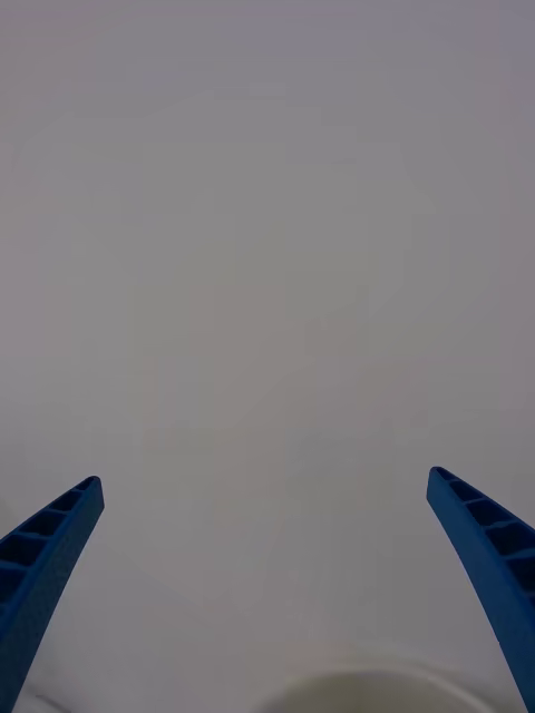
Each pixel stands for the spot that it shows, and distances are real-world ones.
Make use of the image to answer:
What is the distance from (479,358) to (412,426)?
0.174 feet

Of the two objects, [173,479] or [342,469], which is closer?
[342,469]

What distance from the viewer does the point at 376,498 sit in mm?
273

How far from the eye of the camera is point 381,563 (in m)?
0.283

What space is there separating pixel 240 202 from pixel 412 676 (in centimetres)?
34.0

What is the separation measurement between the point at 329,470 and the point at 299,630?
0.149m

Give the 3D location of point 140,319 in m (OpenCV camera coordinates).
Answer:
(-0.100, -0.031, 0.349)

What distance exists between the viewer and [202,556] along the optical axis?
1.227 feet

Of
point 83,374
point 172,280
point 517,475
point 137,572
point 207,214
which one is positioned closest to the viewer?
point 517,475

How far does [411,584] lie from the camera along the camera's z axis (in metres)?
0.276

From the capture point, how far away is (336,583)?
30.7cm

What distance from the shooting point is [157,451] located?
0.369m

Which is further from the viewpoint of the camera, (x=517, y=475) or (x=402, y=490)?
(x=402, y=490)

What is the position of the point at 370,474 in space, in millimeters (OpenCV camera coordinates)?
(65, 72, 271)

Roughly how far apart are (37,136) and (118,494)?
0.323 m

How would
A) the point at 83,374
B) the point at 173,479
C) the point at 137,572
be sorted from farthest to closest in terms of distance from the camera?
1. the point at 137,572
2. the point at 83,374
3. the point at 173,479

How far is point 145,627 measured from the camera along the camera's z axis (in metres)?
0.437

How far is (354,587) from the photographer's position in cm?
30.0

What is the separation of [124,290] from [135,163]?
3.79 inches

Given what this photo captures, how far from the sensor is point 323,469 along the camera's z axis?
28.9cm

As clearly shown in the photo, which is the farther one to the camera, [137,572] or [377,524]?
[137,572]

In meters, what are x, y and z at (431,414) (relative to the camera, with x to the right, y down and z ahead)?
(0.094, 0.033, 0.248)

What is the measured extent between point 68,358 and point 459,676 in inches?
15.13
